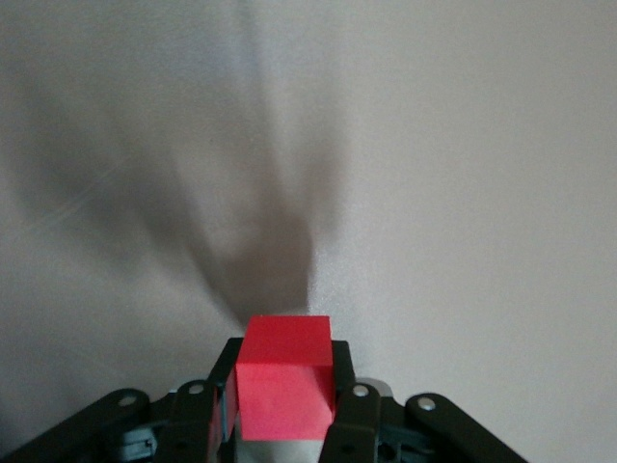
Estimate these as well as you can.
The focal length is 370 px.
How far away does the surface at 228,172 sit from the point where this was shot? Use inches. No need to be exact. Answer: 6
How far from the camera would you say the surface at 89,346 is? Use inches. No need to be exact. Answer: 7
Next, the distance between the surface at 89,346 and the surface at 204,157. Use inches. No need to be exact. Answer: 4
Is the surface at 165,174 or is the surface at 212,339 the farther one from the camera? Answer: surface at 212,339
Tell me: the surface at 329,299 or the surface at 204,157, which is nearer the camera? Answer: surface at 204,157
From the surface at 165,174, how far is the surface at 212,339? Use inches. No need to be exact. Answer: 3
depth from camera for the surface at 243,272
Use inches. No need to be exact. Answer: 7
